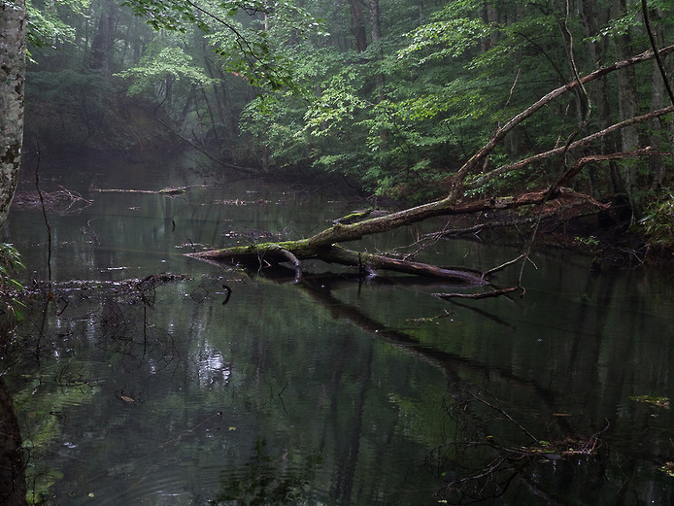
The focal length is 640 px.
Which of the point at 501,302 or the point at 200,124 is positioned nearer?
the point at 501,302

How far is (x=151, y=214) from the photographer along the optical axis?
16144 mm

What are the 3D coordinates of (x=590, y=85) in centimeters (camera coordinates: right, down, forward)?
(491, -324, 1222)

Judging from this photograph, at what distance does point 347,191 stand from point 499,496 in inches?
745

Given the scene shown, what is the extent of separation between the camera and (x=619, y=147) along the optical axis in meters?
12.9

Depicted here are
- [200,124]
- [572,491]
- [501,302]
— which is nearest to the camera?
[572,491]

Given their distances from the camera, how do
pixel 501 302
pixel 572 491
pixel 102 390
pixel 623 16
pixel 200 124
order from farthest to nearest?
pixel 200 124 > pixel 623 16 > pixel 501 302 > pixel 102 390 > pixel 572 491

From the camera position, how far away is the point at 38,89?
27.3 meters

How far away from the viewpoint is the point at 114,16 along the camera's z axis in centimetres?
3290

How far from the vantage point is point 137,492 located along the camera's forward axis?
3.74 meters

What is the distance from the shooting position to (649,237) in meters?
11.6

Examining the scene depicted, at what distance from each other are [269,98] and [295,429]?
4485 millimetres

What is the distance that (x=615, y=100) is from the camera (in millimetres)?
16398

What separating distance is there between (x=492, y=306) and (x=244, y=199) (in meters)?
13.3

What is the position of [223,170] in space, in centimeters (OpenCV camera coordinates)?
(-516, -380, 2891)

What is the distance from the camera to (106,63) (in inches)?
1224

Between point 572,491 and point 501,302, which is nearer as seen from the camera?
point 572,491

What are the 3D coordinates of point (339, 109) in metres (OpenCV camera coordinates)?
(0.06, -3.76, 16.43)

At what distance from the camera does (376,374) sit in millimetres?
5989

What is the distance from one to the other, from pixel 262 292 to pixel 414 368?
10.9 feet

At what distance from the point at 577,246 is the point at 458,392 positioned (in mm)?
8493

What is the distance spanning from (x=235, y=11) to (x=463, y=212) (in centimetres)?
378

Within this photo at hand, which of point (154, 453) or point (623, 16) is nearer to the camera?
point (154, 453)
